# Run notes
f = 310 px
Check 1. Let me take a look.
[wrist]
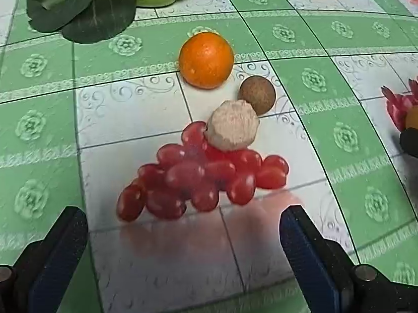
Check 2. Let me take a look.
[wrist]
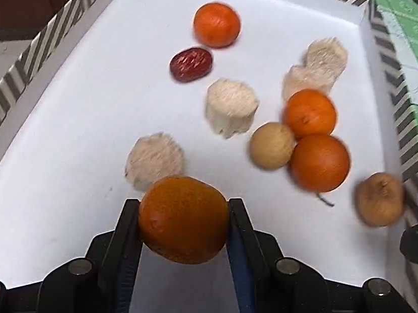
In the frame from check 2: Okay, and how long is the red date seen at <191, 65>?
around 1.1 in
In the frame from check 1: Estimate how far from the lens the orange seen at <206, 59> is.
Maybe 6.9 in.
